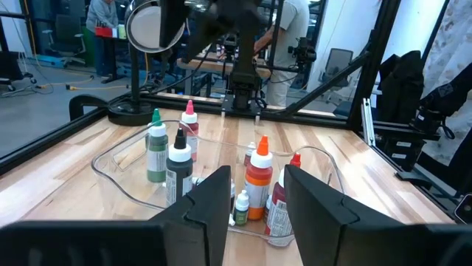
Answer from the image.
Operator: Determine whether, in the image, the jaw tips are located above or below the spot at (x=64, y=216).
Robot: Above
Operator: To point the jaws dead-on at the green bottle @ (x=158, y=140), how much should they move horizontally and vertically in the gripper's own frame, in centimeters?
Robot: 13.3 cm to the left and 7.6 cm down
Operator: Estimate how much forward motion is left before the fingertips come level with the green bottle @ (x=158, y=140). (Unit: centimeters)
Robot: 24.4 cm
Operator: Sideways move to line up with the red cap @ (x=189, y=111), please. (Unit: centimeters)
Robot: 10.1 cm to the left
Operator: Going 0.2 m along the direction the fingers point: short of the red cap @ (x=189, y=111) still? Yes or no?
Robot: Yes
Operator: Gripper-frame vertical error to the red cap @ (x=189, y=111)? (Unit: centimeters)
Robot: 5.2 cm down
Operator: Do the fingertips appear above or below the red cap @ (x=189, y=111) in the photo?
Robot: Below
